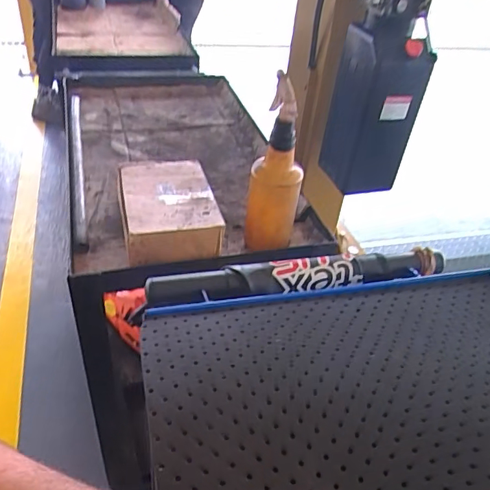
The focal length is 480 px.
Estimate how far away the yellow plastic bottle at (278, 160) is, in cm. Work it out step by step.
Opposite edges: (286, 73), (249, 250)
Actual size ≈ 30.3 cm
Apparent size = √((286 − 249)² + (250 − 73)²) = 181 px
Depth = focal length × actual size / apparent size = 480 × 30.3 / 181 = 80.4 cm
